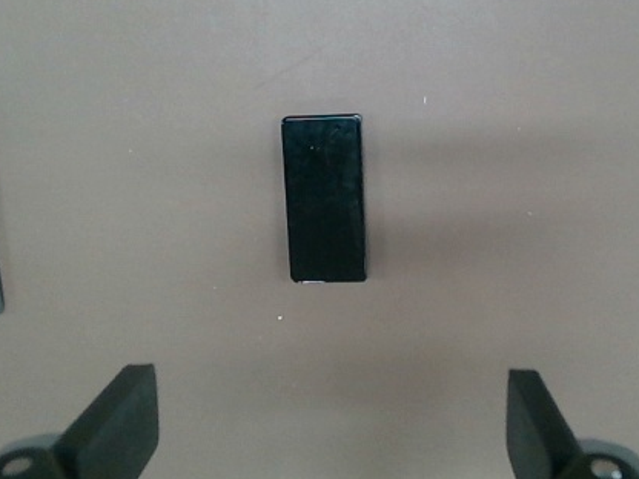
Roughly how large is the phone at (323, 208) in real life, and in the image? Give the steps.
Actual size ≈ 15.5 cm
Edge pixels: (320, 116), (327, 282)
Size in the image = √((327 − 320)² + (282 − 116)²) = 166 px
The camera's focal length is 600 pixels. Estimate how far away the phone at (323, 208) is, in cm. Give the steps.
Distance from the camera = focal length × actual size ÷ size in the image = 600 × 15.5 ÷ 166 = 56.0 cm
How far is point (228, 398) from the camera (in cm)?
58.9
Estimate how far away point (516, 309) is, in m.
0.573
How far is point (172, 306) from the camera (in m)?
0.572
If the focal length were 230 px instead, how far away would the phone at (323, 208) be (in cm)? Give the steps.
Distance from the camera = focal length × actual size ÷ size in the image = 230 × 15.5 ÷ 166 = 21.5 cm
